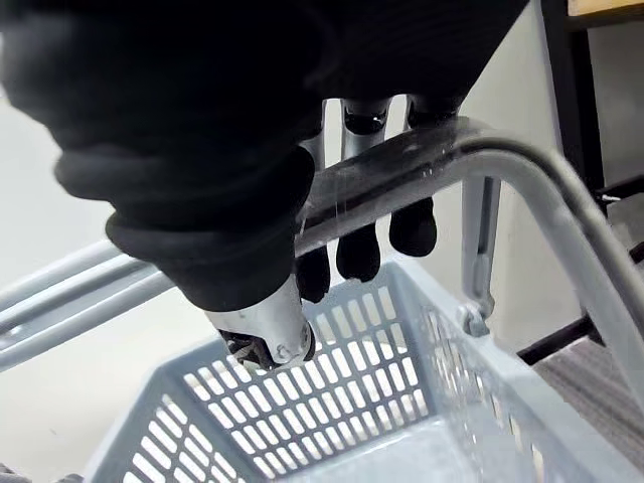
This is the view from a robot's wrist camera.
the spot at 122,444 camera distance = 24.1 centimetres
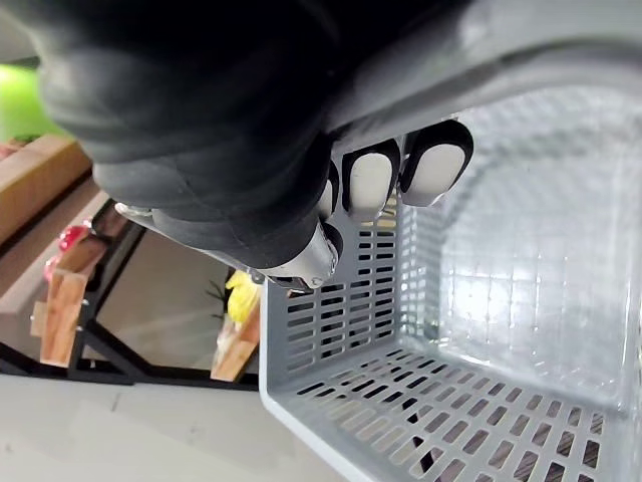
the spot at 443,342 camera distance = 32.2 centimetres
